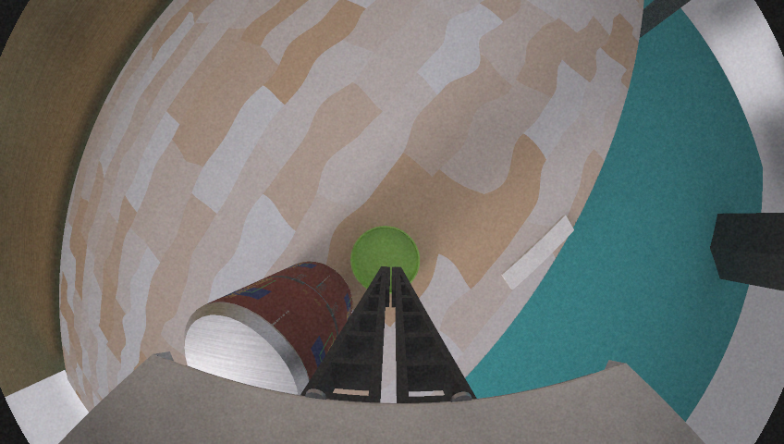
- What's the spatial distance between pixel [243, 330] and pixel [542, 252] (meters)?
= 0.217
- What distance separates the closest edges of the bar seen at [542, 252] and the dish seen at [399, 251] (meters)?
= 0.070
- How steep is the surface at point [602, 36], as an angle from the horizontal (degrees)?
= 0
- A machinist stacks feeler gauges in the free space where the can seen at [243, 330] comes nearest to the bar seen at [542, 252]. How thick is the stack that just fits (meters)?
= 0.122
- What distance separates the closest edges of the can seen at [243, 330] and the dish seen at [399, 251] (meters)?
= 0.010
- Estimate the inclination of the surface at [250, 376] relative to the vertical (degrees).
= 90
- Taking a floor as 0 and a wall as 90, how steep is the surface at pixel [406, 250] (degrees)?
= 0
